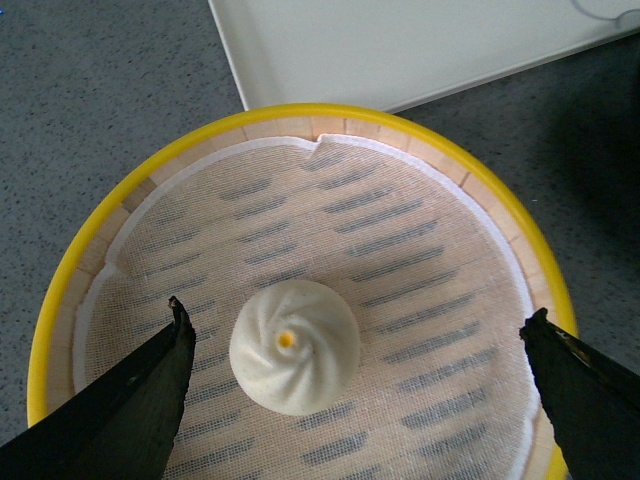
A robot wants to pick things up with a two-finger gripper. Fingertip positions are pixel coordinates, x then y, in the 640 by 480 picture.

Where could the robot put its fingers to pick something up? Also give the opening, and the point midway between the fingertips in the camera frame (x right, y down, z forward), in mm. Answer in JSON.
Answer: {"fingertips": [[233, 412], [358, 287]], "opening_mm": 79, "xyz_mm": [-9, 46, 181]}

